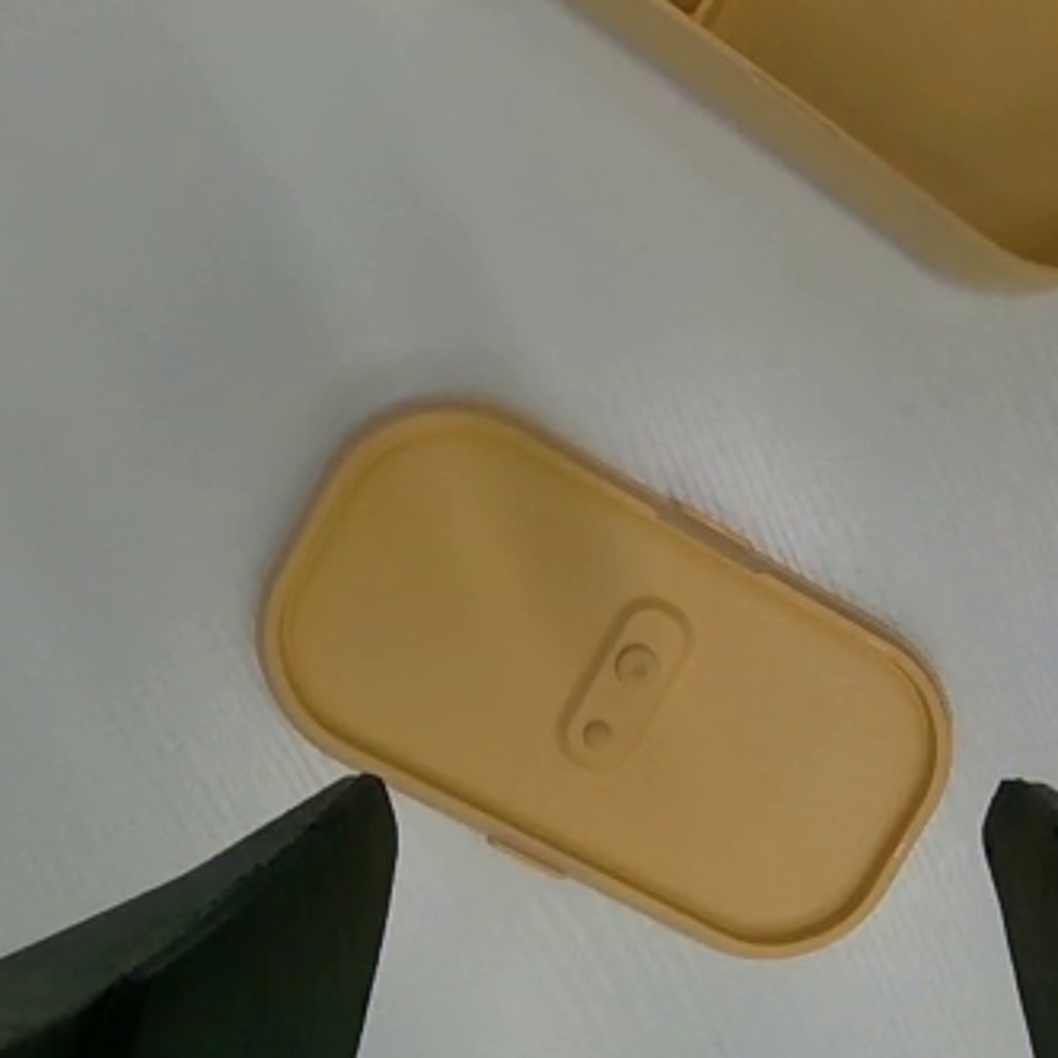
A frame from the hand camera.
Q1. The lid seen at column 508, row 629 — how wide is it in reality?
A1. 4.0 inches or so.

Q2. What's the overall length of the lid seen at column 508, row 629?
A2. Maybe 7.2 inches.

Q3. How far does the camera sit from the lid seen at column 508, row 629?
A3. Approximately 12.8 inches.

